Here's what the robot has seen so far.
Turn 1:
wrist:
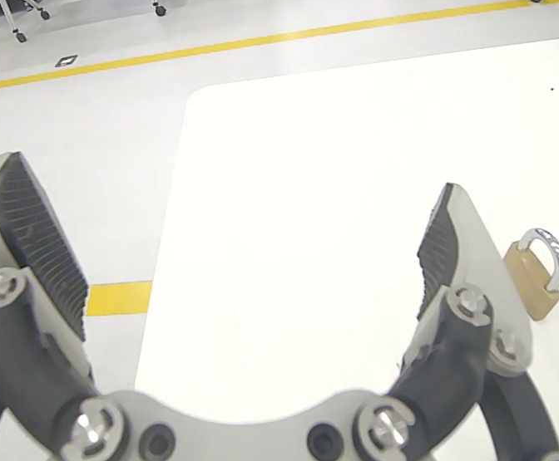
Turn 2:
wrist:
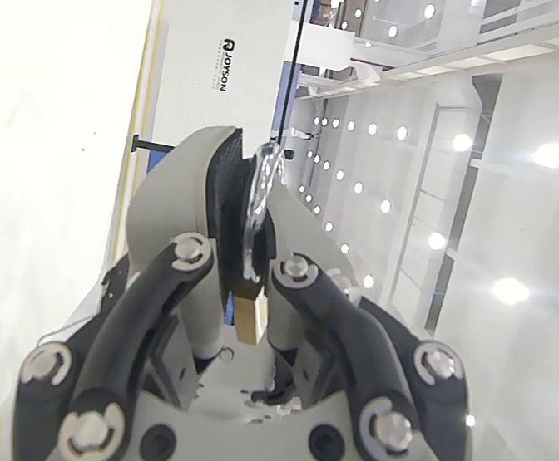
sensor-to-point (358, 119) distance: 970.5 centimeters.
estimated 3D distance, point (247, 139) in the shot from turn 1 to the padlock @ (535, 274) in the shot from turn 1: 28.7 centimeters.
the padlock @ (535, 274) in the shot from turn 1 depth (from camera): 28.2 centimeters.
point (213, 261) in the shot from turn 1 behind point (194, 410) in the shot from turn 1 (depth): 6.6 centimeters.
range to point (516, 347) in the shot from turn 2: 672.8 centimeters.
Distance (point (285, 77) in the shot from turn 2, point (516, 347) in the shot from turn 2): 614.5 centimeters.
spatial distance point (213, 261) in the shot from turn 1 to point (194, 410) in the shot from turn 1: 11.5 centimeters.
